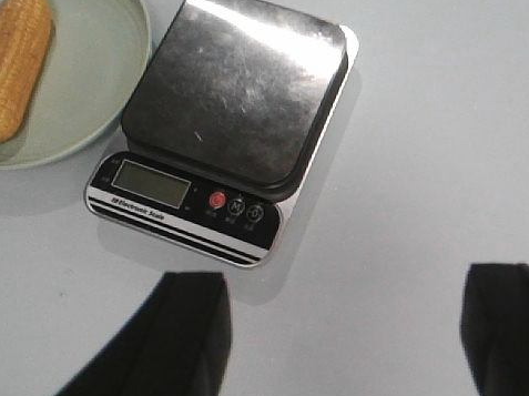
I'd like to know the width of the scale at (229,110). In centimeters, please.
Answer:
That'd be about 14.1 cm.
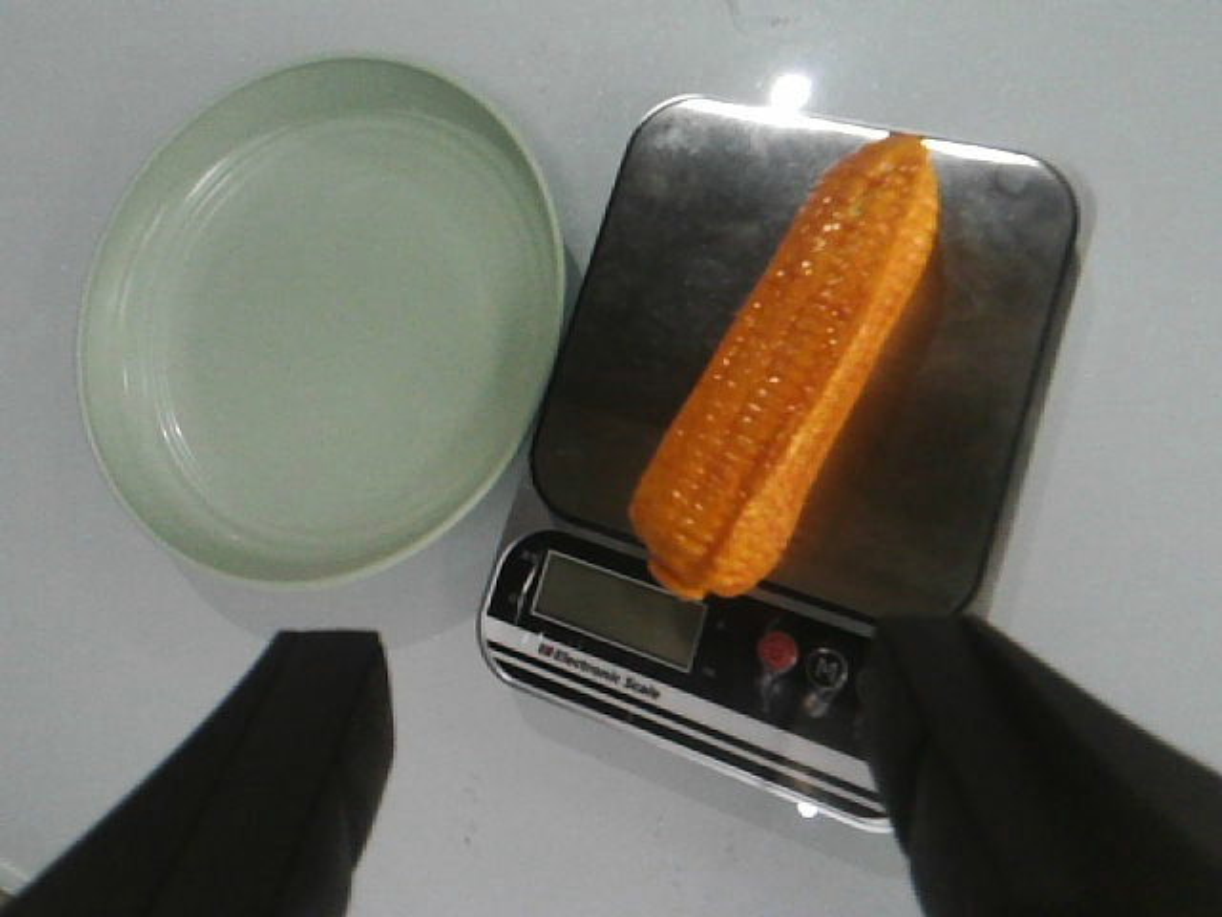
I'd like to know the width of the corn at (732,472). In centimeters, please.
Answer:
That'd be about 3.8 cm.
